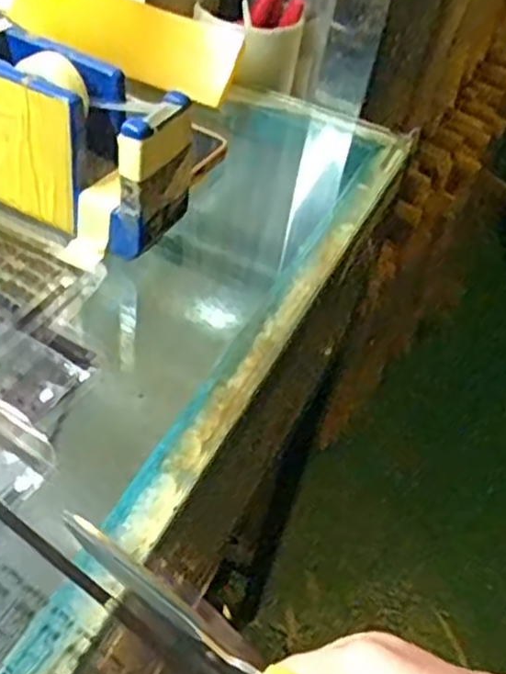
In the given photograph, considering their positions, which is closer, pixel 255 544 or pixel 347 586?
pixel 255 544

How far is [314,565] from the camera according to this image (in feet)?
3.589

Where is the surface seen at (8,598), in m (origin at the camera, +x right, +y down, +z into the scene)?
(-0.080, 0.086, 0.230)

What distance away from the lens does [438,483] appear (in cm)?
129.1

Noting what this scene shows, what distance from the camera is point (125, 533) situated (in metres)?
0.281

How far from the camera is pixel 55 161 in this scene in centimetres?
37.1

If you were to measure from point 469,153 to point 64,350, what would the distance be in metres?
0.988

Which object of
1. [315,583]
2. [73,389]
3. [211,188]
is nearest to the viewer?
[73,389]

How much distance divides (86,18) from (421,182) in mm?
526

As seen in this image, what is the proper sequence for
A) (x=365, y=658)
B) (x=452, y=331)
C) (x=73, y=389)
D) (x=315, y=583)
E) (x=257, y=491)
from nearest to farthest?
1. (x=365, y=658)
2. (x=73, y=389)
3. (x=257, y=491)
4. (x=315, y=583)
5. (x=452, y=331)

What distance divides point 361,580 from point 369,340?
39.0 cm

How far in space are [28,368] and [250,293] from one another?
1.081 feet

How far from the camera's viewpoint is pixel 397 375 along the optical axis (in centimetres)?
129.7

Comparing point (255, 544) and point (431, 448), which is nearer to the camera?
point (255, 544)

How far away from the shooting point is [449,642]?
1.102m

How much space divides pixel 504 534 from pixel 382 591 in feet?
0.770

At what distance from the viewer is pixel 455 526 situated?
1.251m

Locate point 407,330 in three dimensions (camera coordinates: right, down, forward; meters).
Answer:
(0.258, -0.010, 1.246)

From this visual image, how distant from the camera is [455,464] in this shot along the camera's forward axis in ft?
4.232

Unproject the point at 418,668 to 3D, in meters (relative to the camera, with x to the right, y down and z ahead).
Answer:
(0.055, 0.112, 0.243)

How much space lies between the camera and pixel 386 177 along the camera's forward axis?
0.492 meters

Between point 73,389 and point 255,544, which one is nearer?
point 73,389

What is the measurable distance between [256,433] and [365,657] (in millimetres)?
759
